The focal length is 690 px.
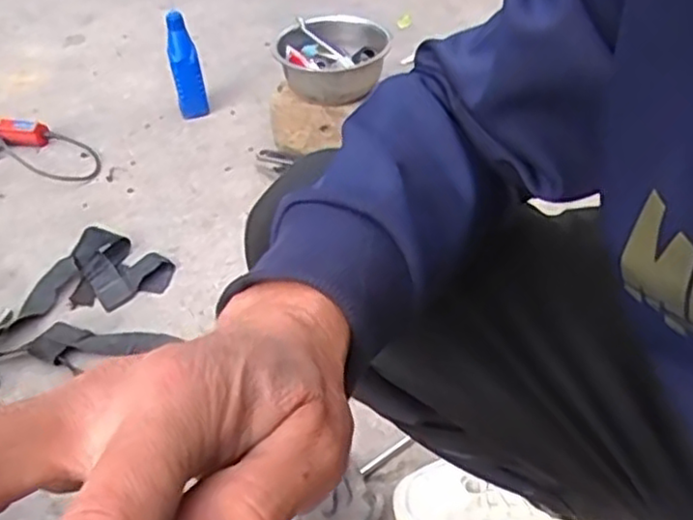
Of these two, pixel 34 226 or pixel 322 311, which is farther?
pixel 34 226

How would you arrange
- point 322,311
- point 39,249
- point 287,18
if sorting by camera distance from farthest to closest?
1. point 287,18
2. point 39,249
3. point 322,311

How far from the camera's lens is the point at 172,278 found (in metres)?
0.948

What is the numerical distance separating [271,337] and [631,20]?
0.182m

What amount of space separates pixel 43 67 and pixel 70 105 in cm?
18.3

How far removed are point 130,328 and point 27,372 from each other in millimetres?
132

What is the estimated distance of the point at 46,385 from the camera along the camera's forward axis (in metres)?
0.834

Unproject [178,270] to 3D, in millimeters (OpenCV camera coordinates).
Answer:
(-237, 14, 963)

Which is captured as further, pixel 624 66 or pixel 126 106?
pixel 126 106

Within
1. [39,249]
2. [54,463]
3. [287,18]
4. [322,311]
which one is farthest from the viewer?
[287,18]

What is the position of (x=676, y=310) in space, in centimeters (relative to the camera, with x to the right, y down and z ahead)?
(14.6, 2.2, 31.4)

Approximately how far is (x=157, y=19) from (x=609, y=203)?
4.995 ft

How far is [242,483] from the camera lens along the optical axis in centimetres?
17.5

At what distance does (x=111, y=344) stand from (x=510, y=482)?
53.7 centimetres

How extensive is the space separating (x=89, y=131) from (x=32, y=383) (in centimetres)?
56.3

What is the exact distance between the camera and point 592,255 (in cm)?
49.6

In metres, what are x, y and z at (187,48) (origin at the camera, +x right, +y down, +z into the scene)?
(-0.280, -0.373, 1.201)

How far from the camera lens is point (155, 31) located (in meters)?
1.588

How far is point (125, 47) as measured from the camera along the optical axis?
151.0 cm

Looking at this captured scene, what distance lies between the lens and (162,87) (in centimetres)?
136.1

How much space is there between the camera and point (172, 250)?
0.994 metres

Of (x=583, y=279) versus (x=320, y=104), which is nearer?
(x=583, y=279)

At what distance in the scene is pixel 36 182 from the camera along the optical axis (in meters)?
1.134
